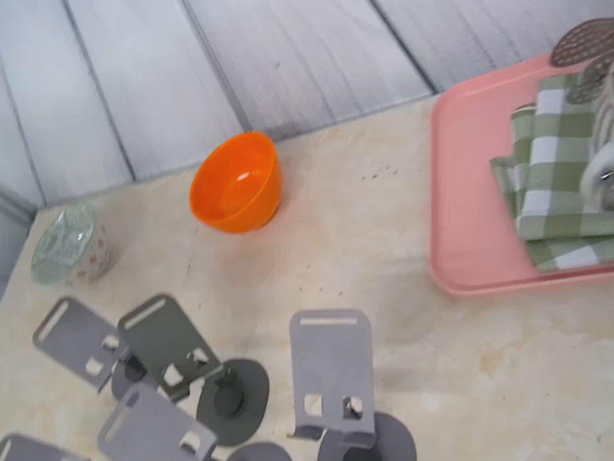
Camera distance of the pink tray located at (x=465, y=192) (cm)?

42.6 centimetres

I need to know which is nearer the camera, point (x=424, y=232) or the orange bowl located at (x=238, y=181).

point (x=424, y=232)

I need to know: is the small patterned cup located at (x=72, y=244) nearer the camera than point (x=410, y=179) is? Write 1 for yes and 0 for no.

0

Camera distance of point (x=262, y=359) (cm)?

43.7 centimetres

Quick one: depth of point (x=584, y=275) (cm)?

33.3 centimetres

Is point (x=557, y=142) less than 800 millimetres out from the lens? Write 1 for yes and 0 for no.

1

